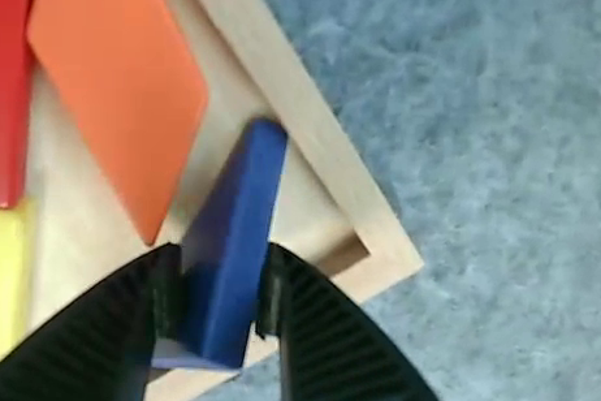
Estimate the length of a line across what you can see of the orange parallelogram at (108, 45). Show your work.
Actual size ≈ 2.5 cm
Edge pixels: (47, 73), (173, 16)
Size in the image = √((173 − 47)² + (73 − 16)²) = 138 px
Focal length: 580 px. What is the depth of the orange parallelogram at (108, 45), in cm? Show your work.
Depth = focal length × actual size / size in the image = 580 × 2.5 / 138 = 10.5 cm
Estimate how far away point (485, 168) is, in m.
0.129
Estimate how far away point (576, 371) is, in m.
0.152
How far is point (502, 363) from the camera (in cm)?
15.0
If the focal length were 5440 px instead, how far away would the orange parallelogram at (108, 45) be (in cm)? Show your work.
Depth = focal length × actual size / size in the image = 5440 × 2.5 / 138 = 98.6 cm
